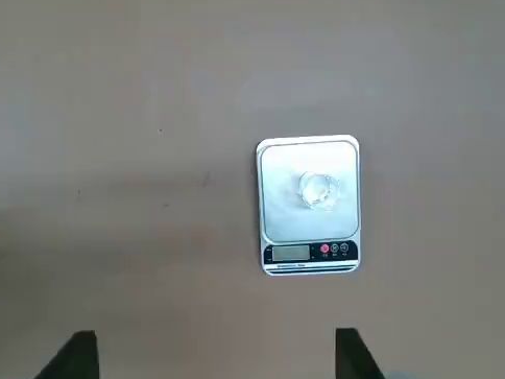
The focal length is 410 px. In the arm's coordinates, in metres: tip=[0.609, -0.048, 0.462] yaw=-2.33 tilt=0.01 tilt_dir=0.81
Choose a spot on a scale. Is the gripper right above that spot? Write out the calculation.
Scale: at (307, 174)
Spot straight below the gripper: (240, 191)
Gap right in the picture ≈ 0.095 m
Gap up in the picture ≈ 0.027 m
Picture right, in the arm's axes = (cos(yaw), sin(yaw)) = (cos(-2.33), sin(-2.33)) = (-0.688, -0.725)
Picture up, in the arm's axes = (-sin(yaw), cos(yaw)) = (0.725, -0.688)
Move = gap right · picture right + gap up · picture up = 0.095 · (-0.688, -0.725) + 0.027 · (0.725, -0.688) = (-0.046, -0.087) m
Target = tip + move = (0.609, -0.048) + (-0.046, -0.087) = (0.563, -0.135) m
Distance to move = √((-0.046)² + (-0.087)²) = 0.098 m
Lined up (within 0.02 m)? 0.098 ≥ 0.02, so no
